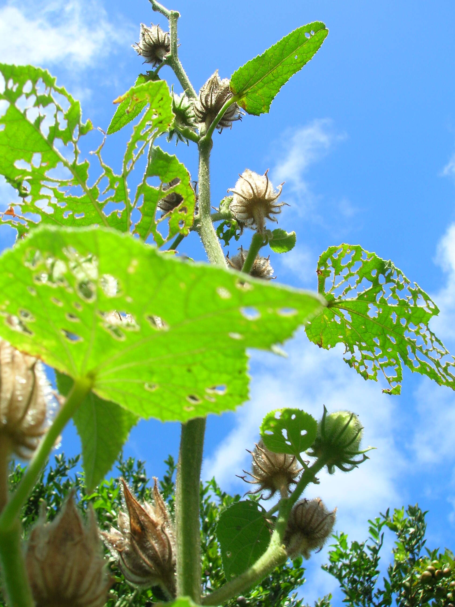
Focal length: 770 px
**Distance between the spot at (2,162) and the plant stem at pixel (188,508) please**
Approximately 0.128 m.

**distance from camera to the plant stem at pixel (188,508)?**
Approximately 0.237 m.

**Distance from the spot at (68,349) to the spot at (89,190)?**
Approximately 0.110 m.

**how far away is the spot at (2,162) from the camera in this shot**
Approximately 0.257 m.

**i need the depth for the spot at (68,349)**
Approximately 0.171 m.

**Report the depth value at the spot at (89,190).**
Approximately 0.269 m.

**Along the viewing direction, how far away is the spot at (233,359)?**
Approximately 0.170 m.

